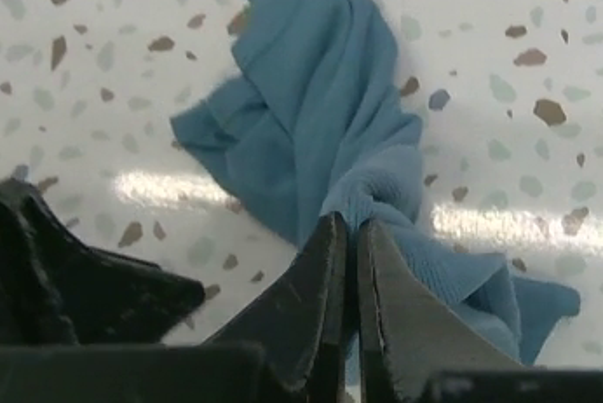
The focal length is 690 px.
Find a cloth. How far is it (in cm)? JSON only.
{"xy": [309, 98], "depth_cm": 43.2}
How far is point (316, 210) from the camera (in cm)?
41.5
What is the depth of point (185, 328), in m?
0.440
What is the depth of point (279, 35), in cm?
44.5
